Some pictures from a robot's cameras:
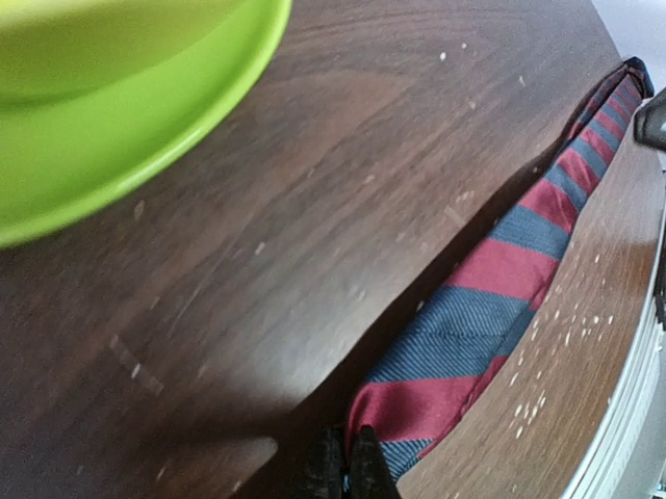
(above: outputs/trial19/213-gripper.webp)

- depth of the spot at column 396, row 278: 11.3 centimeters
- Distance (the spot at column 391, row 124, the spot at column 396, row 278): 5.4 centimeters
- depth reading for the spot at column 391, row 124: 11.6 centimeters
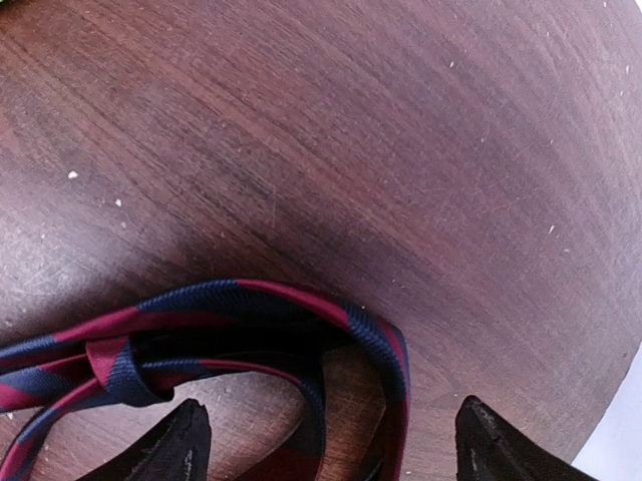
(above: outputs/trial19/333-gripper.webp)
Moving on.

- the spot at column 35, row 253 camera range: 9.6 centimeters
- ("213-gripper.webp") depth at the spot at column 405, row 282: 11.4 centimeters
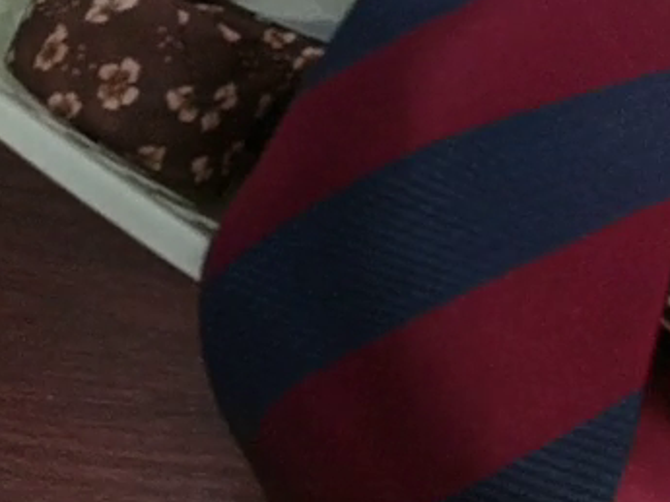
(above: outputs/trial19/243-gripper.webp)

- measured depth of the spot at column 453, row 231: 7.9 centimeters
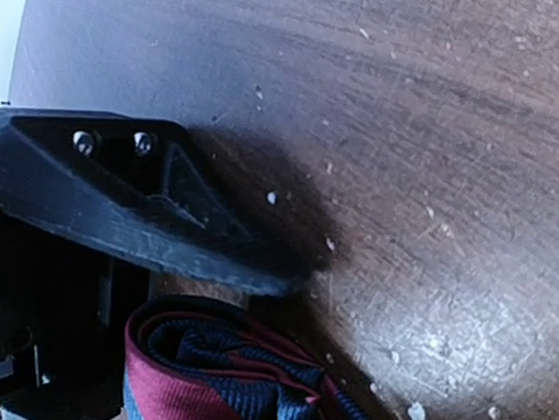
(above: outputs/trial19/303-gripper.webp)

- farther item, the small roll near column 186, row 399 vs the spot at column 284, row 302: the spot at column 284, row 302
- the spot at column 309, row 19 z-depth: 10.2 centimeters
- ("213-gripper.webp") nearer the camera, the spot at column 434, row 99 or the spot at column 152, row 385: the spot at column 152, row 385
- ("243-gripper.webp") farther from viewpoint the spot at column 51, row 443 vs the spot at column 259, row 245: the spot at column 51, row 443
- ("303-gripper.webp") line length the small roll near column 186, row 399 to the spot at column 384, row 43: 8.4 centimeters
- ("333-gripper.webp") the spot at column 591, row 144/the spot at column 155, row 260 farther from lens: the spot at column 591, row 144
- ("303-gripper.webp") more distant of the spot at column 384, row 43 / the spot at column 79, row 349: the spot at column 79, row 349
